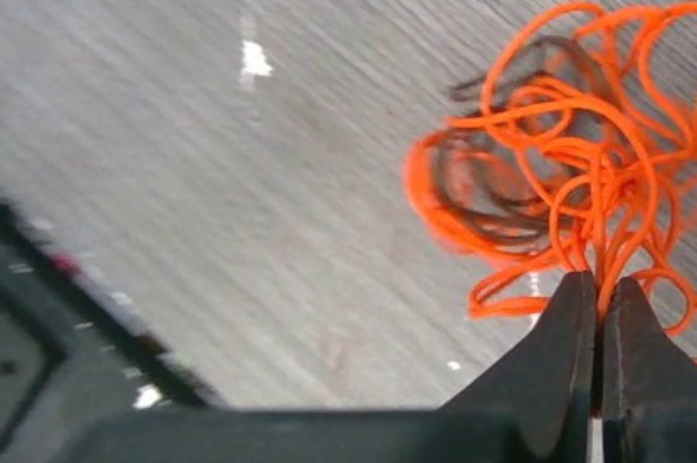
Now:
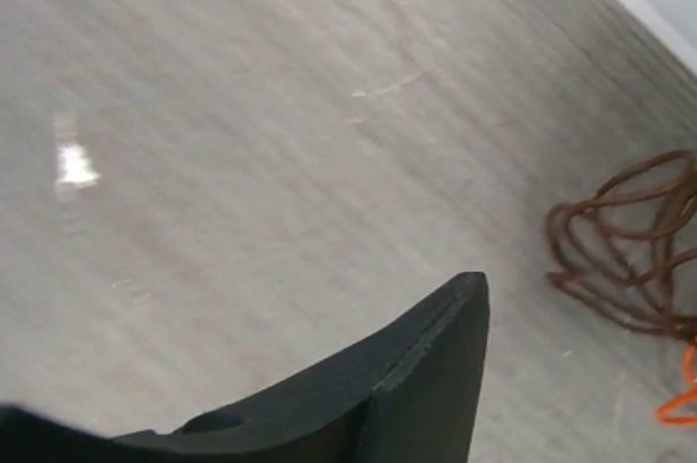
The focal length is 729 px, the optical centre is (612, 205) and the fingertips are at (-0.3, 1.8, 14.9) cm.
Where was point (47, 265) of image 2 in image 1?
[235, 151]
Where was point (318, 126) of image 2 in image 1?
out of view
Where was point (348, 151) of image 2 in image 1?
[470, 16]
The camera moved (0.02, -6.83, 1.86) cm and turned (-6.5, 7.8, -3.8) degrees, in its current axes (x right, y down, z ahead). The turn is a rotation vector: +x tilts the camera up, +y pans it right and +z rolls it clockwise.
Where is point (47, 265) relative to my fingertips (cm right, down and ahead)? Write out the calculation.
Match in image 1: (235, 151)
Lens distortion: small
Corrected for the turn = (235, 151) rotated by (6.5, -7.8, 3.8) degrees = (98, 27)
Shift in y = 27 - 265 = -238 px
Pixels from centre = 27 - 205 = -178 px
Depth = (focal length * move down - pixels from centre * move ahead) / shift = (729 * (-6.83) - (-178) * 1.86) / (-238) = (-4979.07 - (-331.08)) / (-238) = -4647.99 / (-238) = 19.5 cm
Right of the camera ~ -15.3 cm
Down from the camera ~ 1.6 cm
Offset = (right, down, depth) - fingertips = (-15.3, 1.6, 19.5) - (-0.3, 1.8, 14.9) = (-15.0, -0.2, 4.6) cm
Between the fingers? no
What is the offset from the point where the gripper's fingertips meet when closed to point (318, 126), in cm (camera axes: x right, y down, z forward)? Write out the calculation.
Match in image 1: out of view, so can't triangulate
Depth ~ 17.5 cm
Right of the camera = (x - centre x) * depth / focal length = (318 - 612) * 17.5 / 729 = -7.1 cm
Down from the camera = (y - centre y) * depth / focal length = (126 - 205) * 17.5 / 729 = -1.9 cm
Offset = (right, down, depth) - fingertips = (-7.1, -1.9, 17.5) - (-0.3, 1.8, 14.9) = (-6.8, -3.7, 2.6) cm
Between the fingers? no
